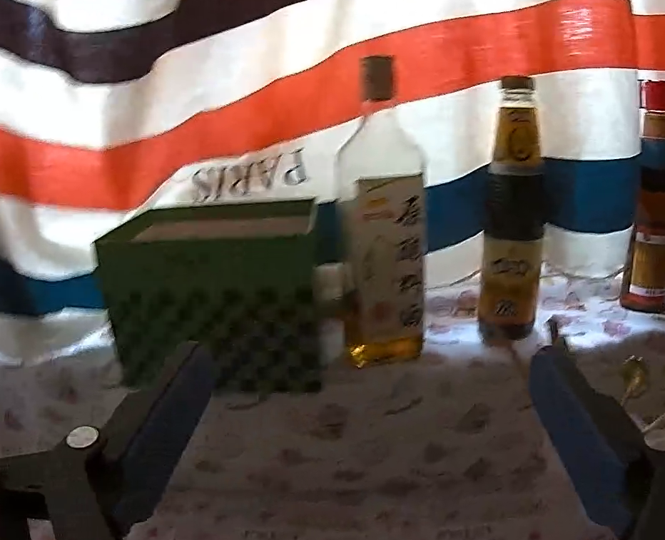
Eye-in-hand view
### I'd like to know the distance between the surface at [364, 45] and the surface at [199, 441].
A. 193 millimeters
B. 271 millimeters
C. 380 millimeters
C

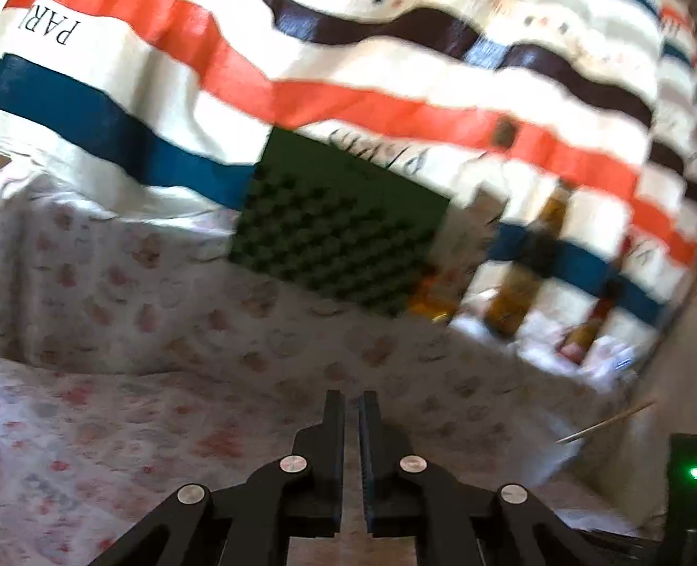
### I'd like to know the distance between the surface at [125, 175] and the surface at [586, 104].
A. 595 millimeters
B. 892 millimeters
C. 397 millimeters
A

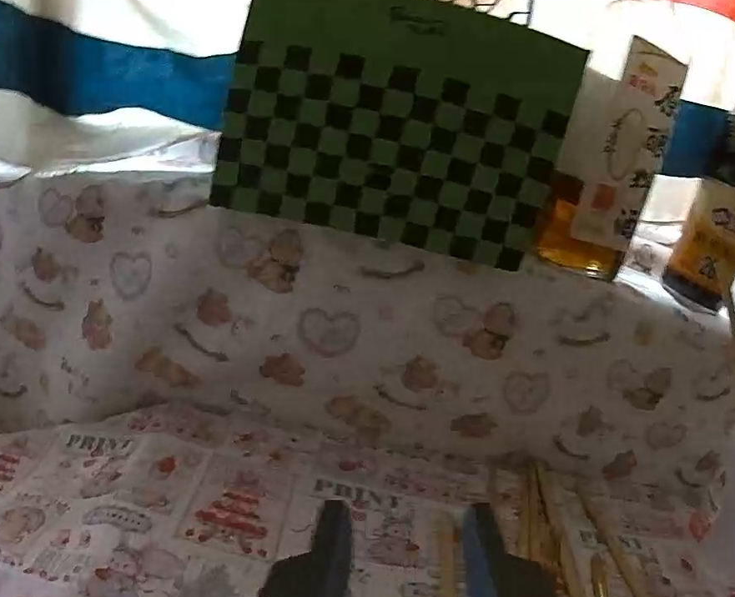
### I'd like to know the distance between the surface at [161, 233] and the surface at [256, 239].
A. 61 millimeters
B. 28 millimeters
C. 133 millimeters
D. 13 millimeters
A

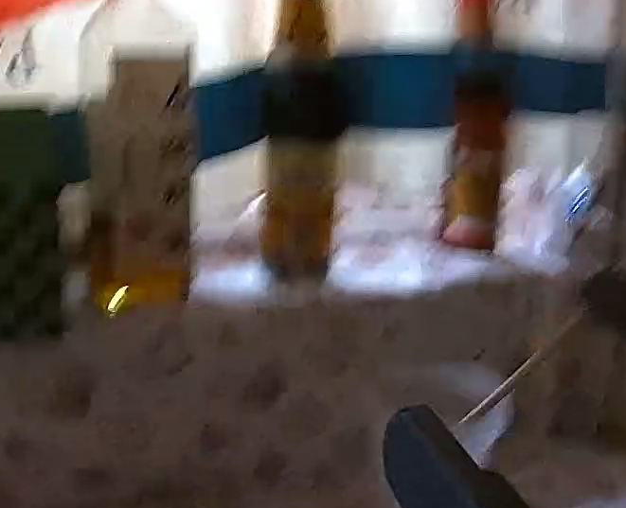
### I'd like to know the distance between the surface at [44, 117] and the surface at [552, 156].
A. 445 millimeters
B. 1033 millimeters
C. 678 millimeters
A

